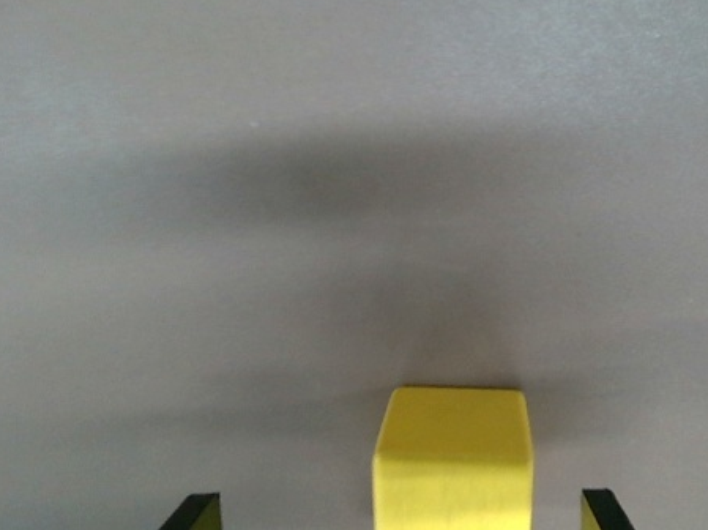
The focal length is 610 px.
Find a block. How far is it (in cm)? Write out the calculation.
Location: (454, 488)
Edges: (373, 485), (532, 491)
Size in pixels = sqrt((532 - 373)**2 + (491 - 485)**2) = 159 px
Actual size ~ 5.0 cm
Distance = focal length * actual size / size in pixels = 610 * 5.0 / 159 = 19.2 cm
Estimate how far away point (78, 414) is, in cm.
24.2
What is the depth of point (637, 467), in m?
0.236
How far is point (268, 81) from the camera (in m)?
0.204
